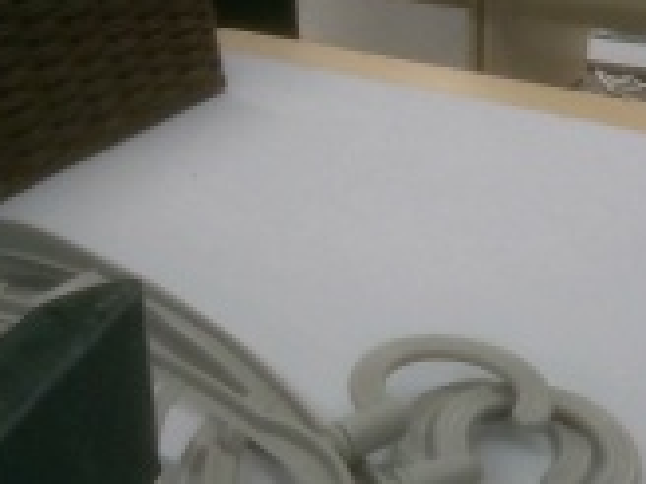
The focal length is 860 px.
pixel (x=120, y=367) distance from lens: 0.094 m
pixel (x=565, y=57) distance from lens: 2.172 m
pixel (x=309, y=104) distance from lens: 0.552 m
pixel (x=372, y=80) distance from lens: 0.582 m
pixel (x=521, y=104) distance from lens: 0.570 m
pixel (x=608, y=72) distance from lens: 2.309 m
